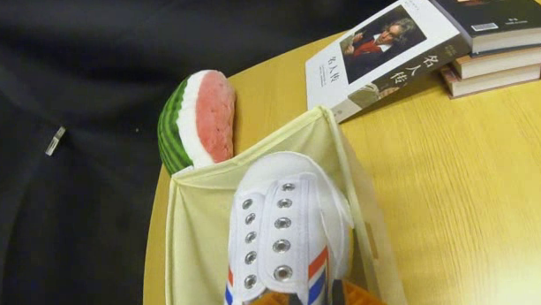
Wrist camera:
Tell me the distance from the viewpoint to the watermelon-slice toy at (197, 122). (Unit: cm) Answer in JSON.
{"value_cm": 50.1}
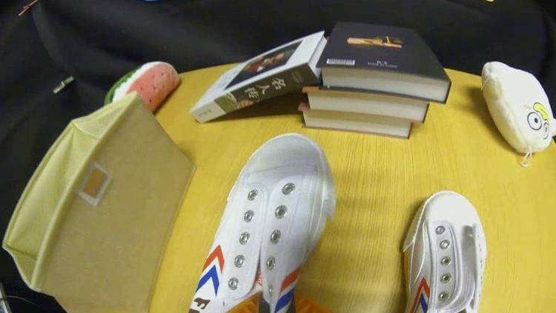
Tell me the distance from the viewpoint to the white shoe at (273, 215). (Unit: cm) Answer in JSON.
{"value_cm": 14.7}
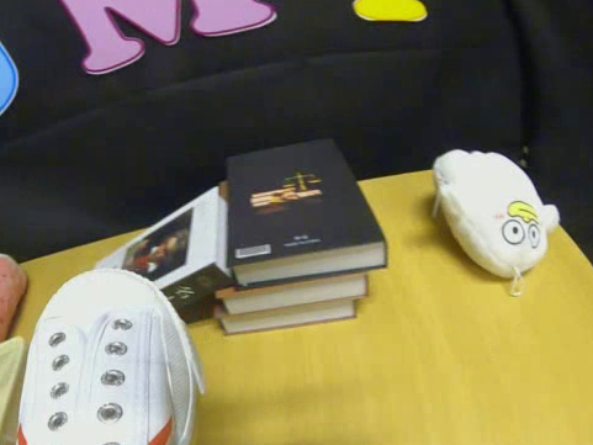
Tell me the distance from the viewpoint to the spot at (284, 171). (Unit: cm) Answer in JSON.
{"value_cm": 58.3}
